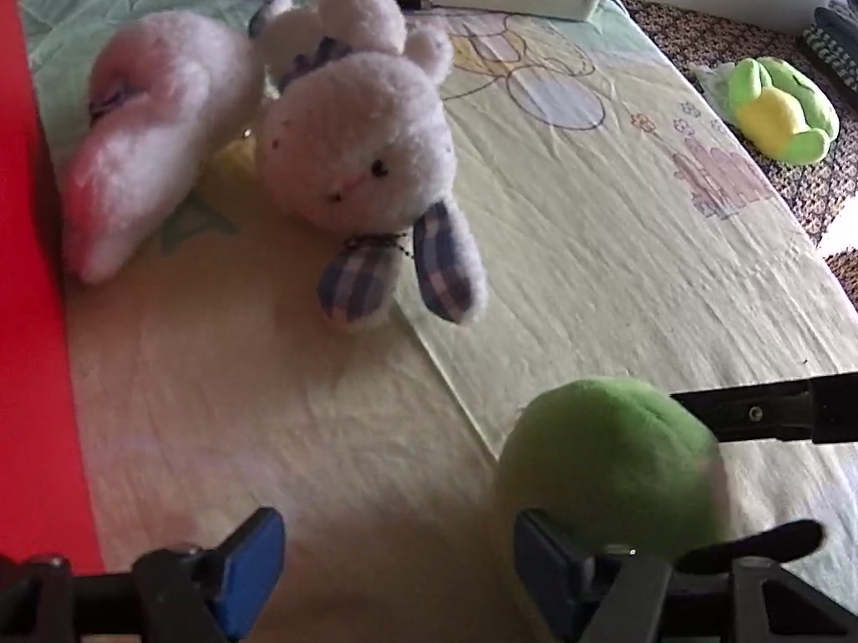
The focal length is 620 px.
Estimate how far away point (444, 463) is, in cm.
23.0
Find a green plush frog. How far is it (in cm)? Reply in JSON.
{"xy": [784, 113], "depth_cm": 58.3}
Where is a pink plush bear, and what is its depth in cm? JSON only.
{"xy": [357, 155], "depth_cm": 22.0}
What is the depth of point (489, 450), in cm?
23.6
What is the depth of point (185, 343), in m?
0.232
